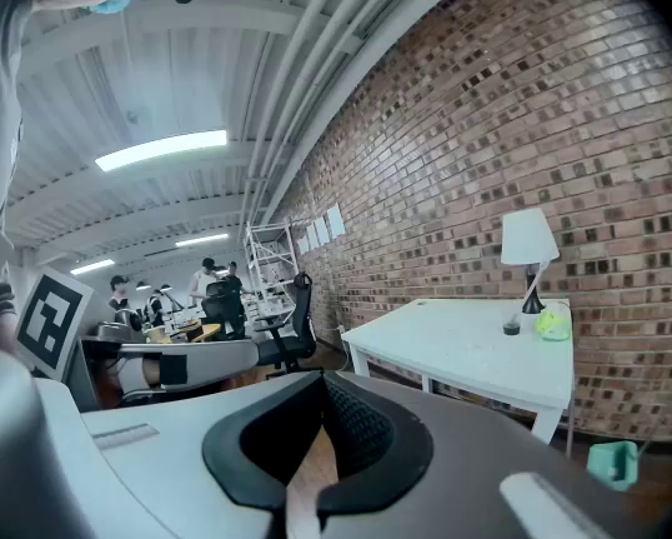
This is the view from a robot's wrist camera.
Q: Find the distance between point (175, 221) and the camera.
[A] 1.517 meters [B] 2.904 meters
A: [B]
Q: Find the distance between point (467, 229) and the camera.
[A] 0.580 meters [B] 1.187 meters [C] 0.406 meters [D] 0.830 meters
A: [D]
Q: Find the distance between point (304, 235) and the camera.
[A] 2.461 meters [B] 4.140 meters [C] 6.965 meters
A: [A]
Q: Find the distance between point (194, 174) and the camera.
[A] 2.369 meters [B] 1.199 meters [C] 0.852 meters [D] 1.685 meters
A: [A]
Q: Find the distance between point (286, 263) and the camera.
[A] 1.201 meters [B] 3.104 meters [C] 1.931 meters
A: [B]
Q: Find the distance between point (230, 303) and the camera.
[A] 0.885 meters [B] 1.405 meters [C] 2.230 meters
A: [C]
